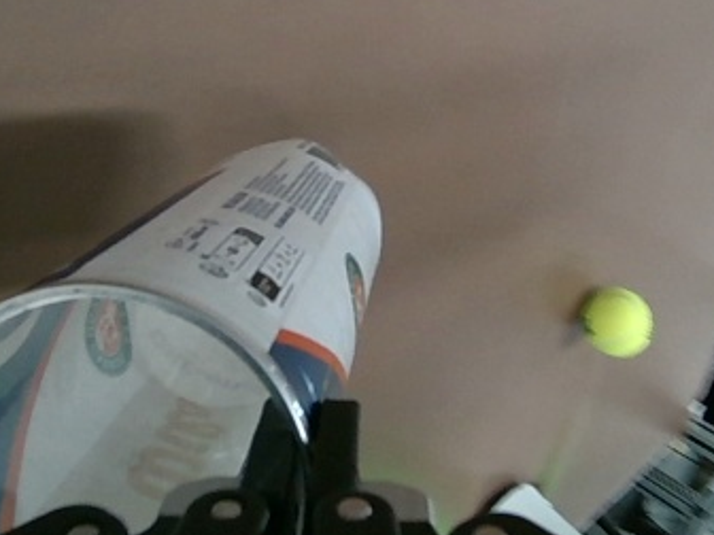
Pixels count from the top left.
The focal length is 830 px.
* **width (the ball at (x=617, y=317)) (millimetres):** 69
